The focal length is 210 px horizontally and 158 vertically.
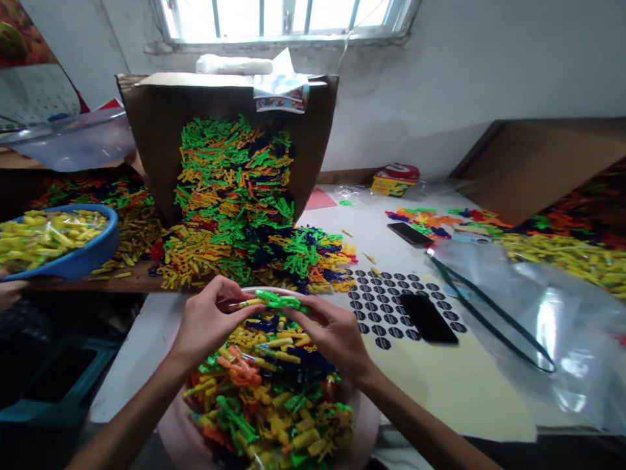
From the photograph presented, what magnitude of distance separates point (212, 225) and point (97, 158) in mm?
432

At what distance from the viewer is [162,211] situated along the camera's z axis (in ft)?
2.00

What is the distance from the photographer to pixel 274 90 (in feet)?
1.58

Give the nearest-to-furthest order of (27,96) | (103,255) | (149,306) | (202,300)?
(202,300) → (103,255) → (149,306) → (27,96)

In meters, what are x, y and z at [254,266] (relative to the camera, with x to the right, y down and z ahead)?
(-0.172, 0.124, 0.591)

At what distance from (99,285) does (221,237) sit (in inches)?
16.32

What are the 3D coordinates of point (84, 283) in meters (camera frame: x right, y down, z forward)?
(-0.669, 0.197, 0.449)

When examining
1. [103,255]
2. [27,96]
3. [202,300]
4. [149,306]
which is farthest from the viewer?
[27,96]

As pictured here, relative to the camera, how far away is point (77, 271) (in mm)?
284

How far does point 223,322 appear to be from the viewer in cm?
22.8

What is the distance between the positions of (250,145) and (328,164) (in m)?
0.52

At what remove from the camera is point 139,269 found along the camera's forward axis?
531 mm

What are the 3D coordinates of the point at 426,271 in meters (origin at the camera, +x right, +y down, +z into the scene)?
(0.336, 0.154, 0.784)

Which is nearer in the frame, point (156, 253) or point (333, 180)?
point (156, 253)

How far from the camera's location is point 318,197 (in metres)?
1.13

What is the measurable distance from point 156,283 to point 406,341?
680mm

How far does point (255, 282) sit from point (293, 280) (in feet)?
0.36

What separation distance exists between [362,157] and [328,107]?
2.276ft

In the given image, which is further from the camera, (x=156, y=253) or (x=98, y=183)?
(x=98, y=183)

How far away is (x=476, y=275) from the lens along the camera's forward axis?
78.2 centimetres

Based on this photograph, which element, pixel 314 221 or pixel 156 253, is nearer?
pixel 156 253

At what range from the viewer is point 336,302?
2.021ft

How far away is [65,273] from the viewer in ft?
0.85
